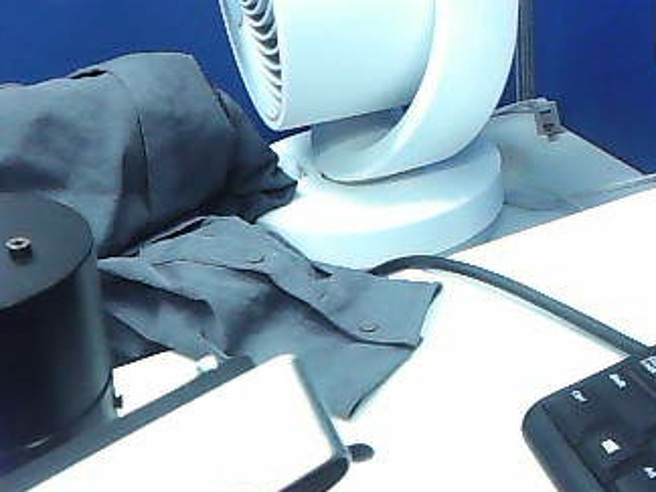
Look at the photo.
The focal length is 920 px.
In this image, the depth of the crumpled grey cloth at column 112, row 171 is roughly fifty-one centimetres.
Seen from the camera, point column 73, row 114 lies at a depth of fifty-one centimetres.
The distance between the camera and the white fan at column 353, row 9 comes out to fifty-one centimetres.
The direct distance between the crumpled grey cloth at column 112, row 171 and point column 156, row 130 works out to four centimetres.
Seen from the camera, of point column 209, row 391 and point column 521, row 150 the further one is point column 521, row 150.
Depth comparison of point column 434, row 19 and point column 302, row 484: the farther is point column 434, row 19.
